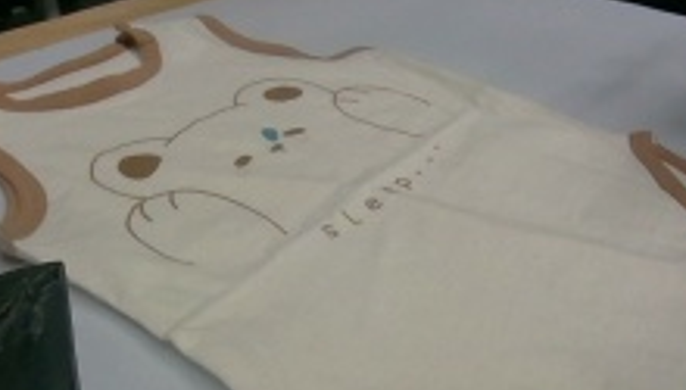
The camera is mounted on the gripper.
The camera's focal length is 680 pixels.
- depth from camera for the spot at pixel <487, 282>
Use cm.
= 27.5
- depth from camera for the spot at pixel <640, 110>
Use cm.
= 41.9
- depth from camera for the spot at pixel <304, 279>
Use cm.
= 27.2
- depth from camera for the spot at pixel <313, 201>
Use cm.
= 32.0
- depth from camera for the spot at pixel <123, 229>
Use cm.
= 29.6
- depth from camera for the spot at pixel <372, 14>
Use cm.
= 54.8
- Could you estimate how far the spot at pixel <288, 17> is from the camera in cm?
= 53.8
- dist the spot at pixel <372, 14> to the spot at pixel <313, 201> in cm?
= 27.2
